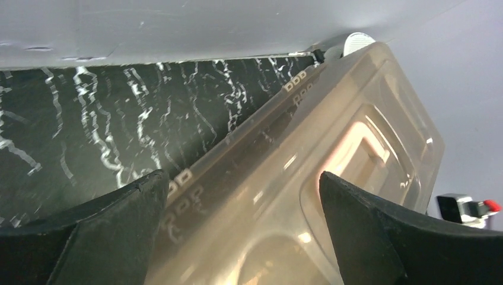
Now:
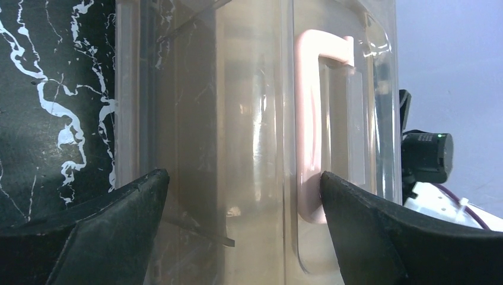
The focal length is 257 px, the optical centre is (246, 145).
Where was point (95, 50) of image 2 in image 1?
[153, 143]
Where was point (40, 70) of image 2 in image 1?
[118, 163]
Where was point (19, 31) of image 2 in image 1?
[107, 139]
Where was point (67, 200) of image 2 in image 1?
hidden
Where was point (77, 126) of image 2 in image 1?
hidden
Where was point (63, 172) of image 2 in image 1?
hidden
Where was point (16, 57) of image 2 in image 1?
[104, 156]
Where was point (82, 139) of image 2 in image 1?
hidden
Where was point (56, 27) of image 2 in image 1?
[128, 131]
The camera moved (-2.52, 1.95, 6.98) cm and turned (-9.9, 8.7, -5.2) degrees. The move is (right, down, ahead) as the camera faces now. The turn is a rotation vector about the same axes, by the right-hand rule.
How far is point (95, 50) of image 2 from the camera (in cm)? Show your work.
Match in image 1: (153, 143)
Lens distortion: small
Corrected for the turn = (153, 143) rotated by (9.9, -8.7, 5.2) degrees = (106, 85)
Shift in y = 85 − 50 = 35 px
Pixels from centre = 85 − 145 = -60 px
Depth = (focal length × move down − pixels from centre × move ahead) ÷ shift = (257 × 1.95 − (-60) × 6.98) ÷ 35 = (501.15 − (-418.8)) ÷ 35 = 919.95 ÷ 35 = 26.3 cm
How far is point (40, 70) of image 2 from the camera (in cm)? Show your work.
Match in image 1: (118, 163)
Lens distortion: small
Corrected for the turn = (118, 163) rotated by (9.9, -8.7, 5.2) degrees = (65, 103)
Shift in y = 103 − 70 = 33 px
Pixels from centre = 103 − 145 = -42 px
Depth = (focal length × move down − pixels from centre × move ahead) ÷ shift = (257 × 1.95 − (-42) × 6.98) ÷ 33 = (501.15 − (-293.16)) ÷ 33 = 794.31 ÷ 33 = 24.1 cm
